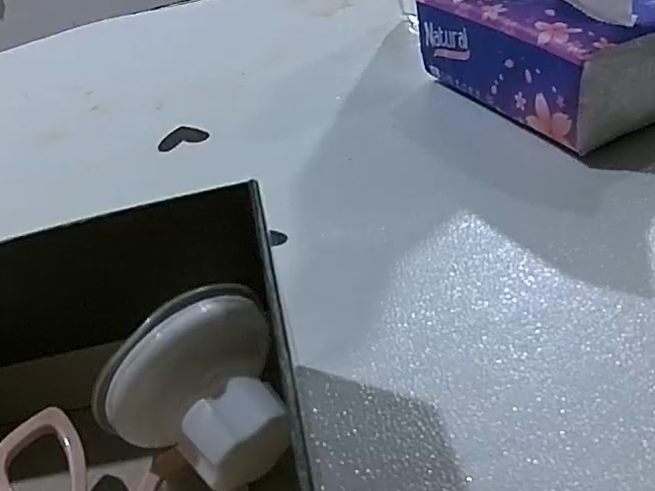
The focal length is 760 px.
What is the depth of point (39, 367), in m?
0.221
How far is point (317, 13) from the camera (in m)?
0.491
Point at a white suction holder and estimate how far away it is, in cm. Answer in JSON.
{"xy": [181, 386], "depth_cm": 18.7}
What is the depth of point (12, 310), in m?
0.208
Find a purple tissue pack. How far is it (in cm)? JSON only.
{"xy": [564, 75], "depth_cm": 28.5}
